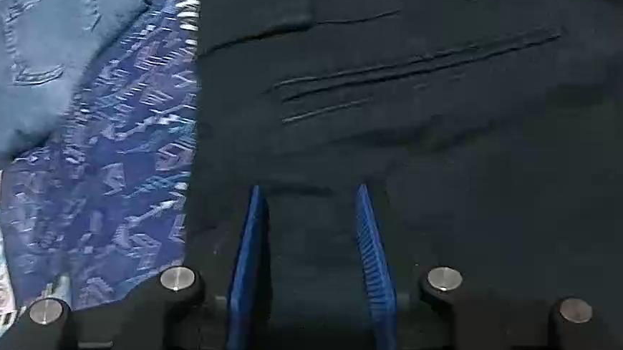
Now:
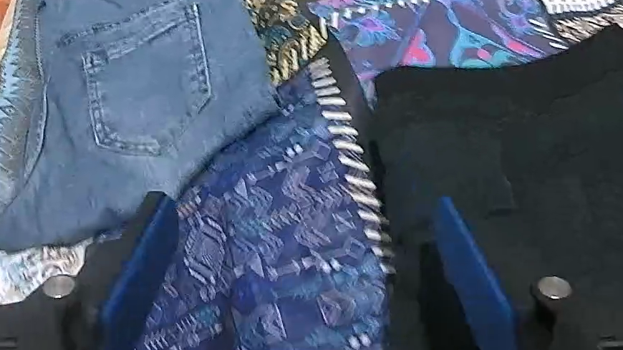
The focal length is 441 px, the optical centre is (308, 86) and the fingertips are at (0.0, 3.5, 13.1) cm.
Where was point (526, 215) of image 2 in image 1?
[332, 29]
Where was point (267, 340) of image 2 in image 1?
[107, 194]
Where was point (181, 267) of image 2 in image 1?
[62, 158]
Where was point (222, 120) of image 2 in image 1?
[101, 27]
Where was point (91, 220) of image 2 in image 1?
[4, 145]
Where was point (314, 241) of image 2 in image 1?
[157, 100]
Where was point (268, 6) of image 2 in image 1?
out of view
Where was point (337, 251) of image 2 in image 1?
[177, 106]
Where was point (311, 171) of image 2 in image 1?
[159, 43]
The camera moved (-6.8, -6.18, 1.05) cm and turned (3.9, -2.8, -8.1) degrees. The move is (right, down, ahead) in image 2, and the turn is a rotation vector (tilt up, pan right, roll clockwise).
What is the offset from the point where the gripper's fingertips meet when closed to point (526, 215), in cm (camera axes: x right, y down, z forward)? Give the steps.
In image 1: (332, 29)
Lens distortion: too large to triangulate
Estimated depth ≈ 17.3 cm
Right of the camera ≈ 9.7 cm
Down from the camera ≈ 5.7 cm
Offset = (right, down, depth) − fingertips = (9.7, 5.7, 17.3) − (0.0, 3.5, 13.1) = (9.7, 2.2, 4.2) cm
Between the fingers? no
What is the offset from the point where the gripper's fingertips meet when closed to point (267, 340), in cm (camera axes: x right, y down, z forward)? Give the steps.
In image 1: (107, 194)
Lens distortion: too large to triangulate
Estimated depth ≈ 16.7 cm
Right of the camera ≈ -1.8 cm
Down from the camera ≈ 11.0 cm
Offset = (right, down, depth) − fingertips = (-1.8, 11.0, 16.7) − (0.0, 3.5, 13.1) = (-1.8, 7.5, 3.6) cm
Between the fingers? no
